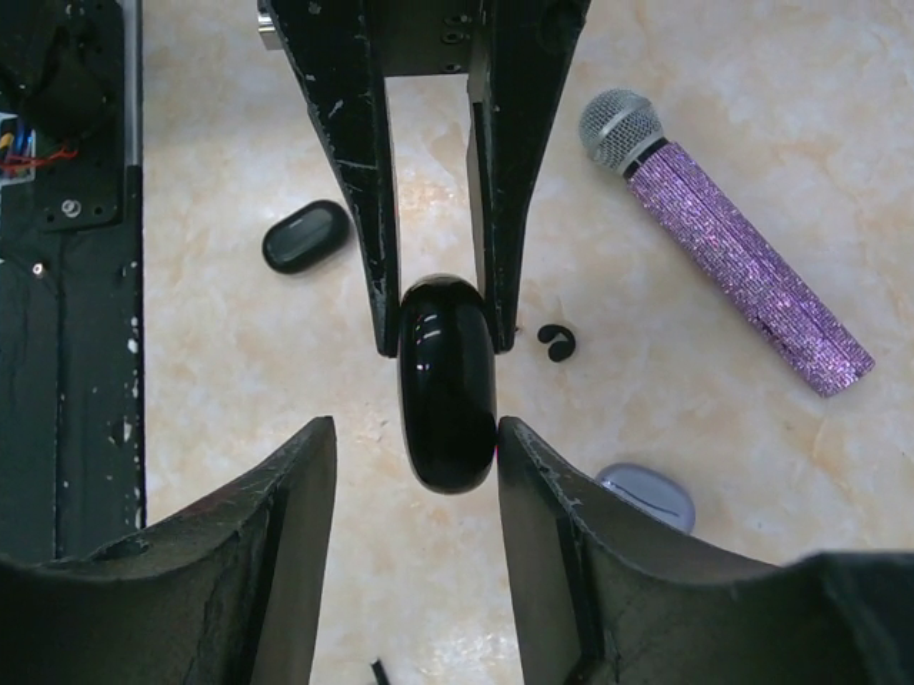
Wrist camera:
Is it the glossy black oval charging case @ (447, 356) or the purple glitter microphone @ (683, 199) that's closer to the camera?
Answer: glossy black oval charging case
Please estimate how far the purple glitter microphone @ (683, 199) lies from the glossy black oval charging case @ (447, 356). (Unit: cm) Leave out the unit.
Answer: 30.5
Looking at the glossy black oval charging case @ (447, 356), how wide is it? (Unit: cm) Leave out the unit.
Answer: 2.2
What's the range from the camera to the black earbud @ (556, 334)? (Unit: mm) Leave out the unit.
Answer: 417
